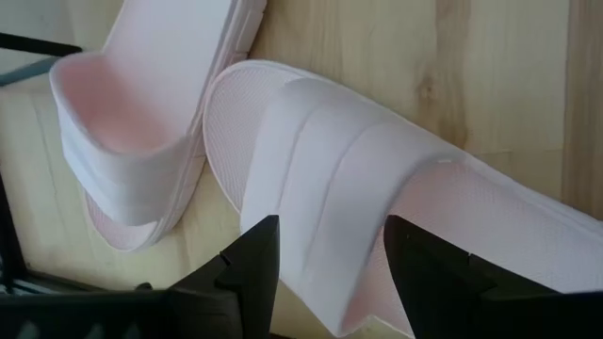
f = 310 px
The pink slide @ x=128, y=88 is to the right of the end effector, true?
no

Along the direction of approach, how far does the pink slide @ x=128, y=88 lie ahead of the tips? No need to be exact.
approximately 4 inches

Which direction, up or down in its own view, must the hand go to point right at the pink slide @ x=128, y=88?
up

